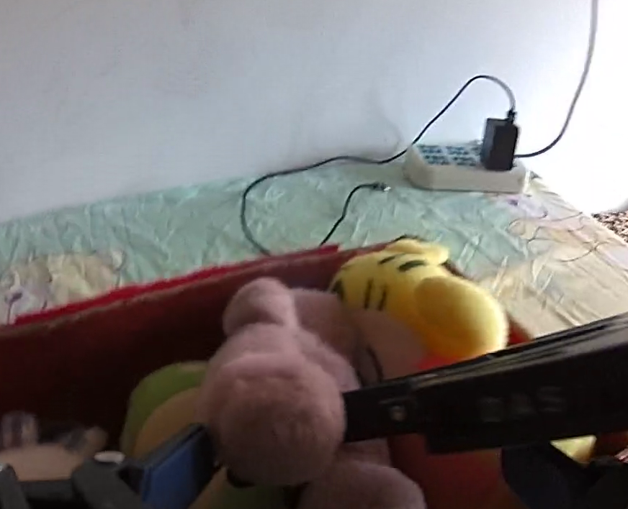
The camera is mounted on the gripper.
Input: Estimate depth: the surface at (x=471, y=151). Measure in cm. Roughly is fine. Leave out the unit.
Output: 74
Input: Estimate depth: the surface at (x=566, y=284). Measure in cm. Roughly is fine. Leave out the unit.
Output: 52
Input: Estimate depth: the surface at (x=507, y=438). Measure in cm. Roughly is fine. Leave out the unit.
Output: 11
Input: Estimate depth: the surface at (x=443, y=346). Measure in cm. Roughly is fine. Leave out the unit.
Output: 22
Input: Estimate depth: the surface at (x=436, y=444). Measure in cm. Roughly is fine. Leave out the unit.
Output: 13
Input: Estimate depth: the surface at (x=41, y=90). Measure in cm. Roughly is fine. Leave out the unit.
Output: 56
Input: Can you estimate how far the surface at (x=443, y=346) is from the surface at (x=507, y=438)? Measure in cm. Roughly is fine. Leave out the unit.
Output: 11
